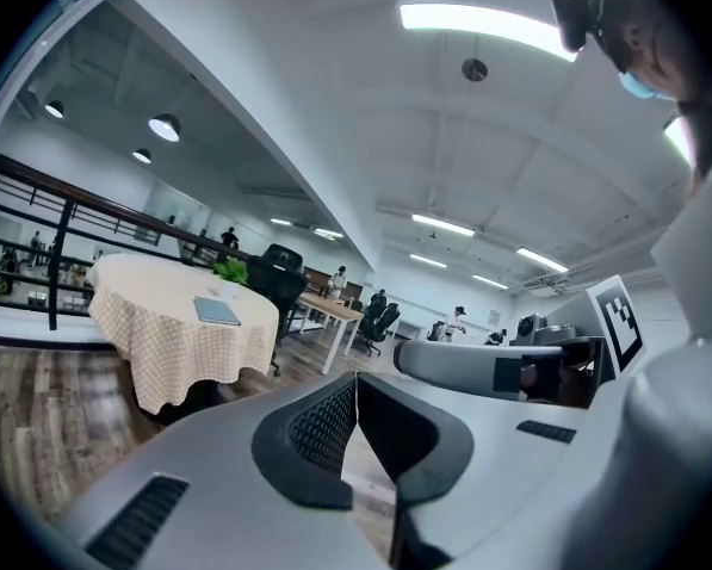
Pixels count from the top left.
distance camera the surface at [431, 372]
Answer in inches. approx. 4 in
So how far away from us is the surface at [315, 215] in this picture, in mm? approx. 6098 mm
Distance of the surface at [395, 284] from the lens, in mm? approx. 6082 mm
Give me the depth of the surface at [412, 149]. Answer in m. approx. 2.64 m
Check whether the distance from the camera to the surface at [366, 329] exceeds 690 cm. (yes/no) no
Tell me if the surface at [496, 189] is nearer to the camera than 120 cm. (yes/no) no
